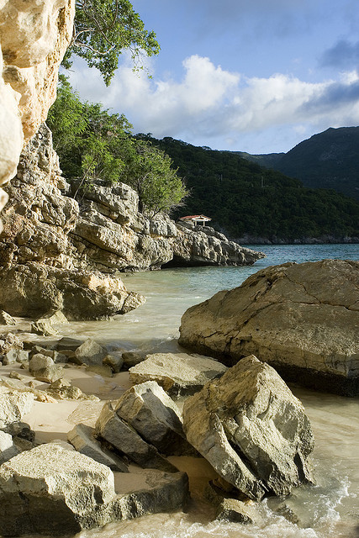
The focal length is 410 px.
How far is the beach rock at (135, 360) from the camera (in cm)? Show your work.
Edge pixels: (121, 356), (146, 356)
Physical size ≈ 36.6 cm
Size in pixels = 146 - 121 = 25 px
Distance from the camera = focal length * physical size / size in pixels = 410 * 36.6 / 25 = 600.2 cm
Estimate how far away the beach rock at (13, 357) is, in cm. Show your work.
Edge pixels: (2, 357), (28, 355)
Physical size ≈ 36.8 cm
Size in pixels = sqrt((28 - 2)^2 + (357 - 355)^2) = 26 px
Distance from the camera = focal length * physical size / size in pixels = 410 * 36.8 / 26 = 580.3 cm
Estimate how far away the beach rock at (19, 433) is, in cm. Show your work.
Edge pixels: (0, 428), (34, 437)
Physical size ≈ 29.0 cm
Size in pixels = sqrt((34 - 0)^2 + (437 - 428)^2) = 35 px
Distance from the camera = focal length * physical size / size in pixels = 410 * 29.0 / 35 = 339.7 cm
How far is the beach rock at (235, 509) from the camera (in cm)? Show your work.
Edge pixels: (216, 508), (254, 514)
Physical size ≈ 25.4 cm
Size in pixels = sqrt((254 - 216)^2 + (514 - 508)^2) = 38 px
Distance from the camera = focal length * physical size / size in pixels = 410 * 25.4 / 38 = 274.1 cm
